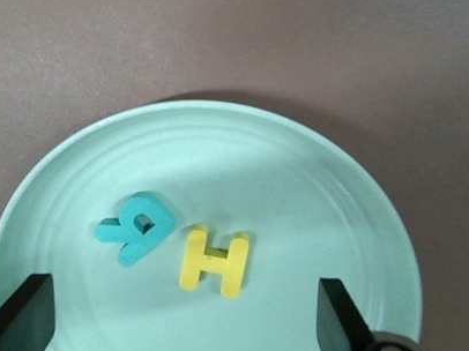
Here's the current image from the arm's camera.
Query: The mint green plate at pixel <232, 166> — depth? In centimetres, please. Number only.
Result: 21.0
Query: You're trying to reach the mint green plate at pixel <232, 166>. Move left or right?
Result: right
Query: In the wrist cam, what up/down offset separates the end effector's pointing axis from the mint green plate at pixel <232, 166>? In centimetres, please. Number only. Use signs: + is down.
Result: -4.1
